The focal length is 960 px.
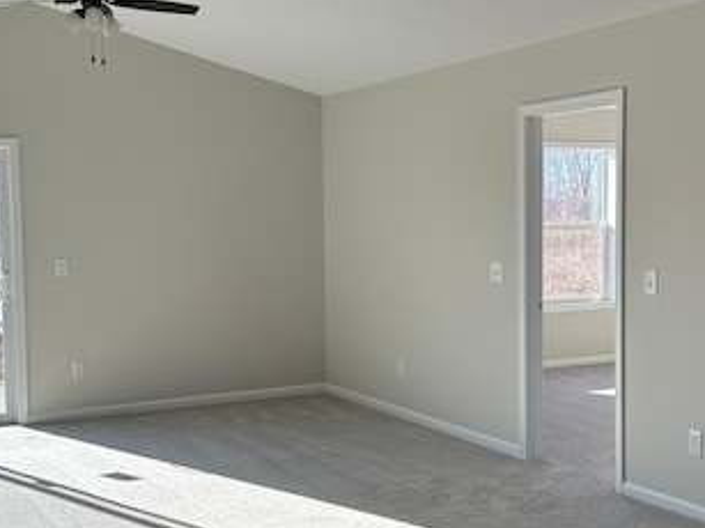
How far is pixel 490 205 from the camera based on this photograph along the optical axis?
6.04 m

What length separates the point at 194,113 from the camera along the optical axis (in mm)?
7501

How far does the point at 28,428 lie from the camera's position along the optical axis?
688cm

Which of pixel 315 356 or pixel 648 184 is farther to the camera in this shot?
pixel 315 356

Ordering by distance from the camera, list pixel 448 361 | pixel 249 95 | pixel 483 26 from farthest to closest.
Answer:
pixel 249 95
pixel 448 361
pixel 483 26

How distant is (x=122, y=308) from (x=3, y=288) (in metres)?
0.86

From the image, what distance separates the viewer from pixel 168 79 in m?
7.41

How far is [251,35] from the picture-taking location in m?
6.59

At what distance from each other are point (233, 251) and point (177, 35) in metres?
1.71

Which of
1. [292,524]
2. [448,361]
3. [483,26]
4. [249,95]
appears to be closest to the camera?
[292,524]

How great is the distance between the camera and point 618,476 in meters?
5.04

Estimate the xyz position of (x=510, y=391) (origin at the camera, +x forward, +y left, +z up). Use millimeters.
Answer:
(5917, -978, -786)

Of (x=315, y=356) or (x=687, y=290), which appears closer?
(x=687, y=290)

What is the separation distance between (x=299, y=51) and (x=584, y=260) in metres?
3.79

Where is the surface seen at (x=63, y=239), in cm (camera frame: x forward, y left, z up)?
(707, 210, 17)

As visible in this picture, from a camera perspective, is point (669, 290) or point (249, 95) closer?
point (669, 290)

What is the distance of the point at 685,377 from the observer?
465 centimetres

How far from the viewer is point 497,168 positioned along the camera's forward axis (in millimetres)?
5948

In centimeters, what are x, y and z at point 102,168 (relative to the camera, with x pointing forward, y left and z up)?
(719, 185, 70)

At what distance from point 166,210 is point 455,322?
2.47 m

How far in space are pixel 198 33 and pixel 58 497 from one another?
335 cm

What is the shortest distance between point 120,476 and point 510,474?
223 cm

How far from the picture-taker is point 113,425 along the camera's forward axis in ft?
22.8
